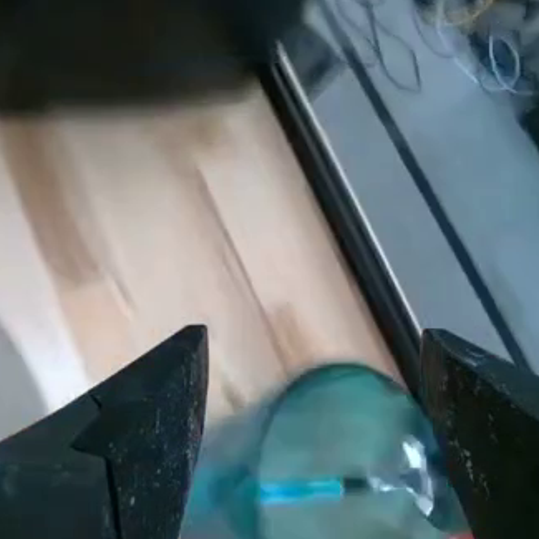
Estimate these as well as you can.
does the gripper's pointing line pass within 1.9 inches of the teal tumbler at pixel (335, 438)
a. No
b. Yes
a
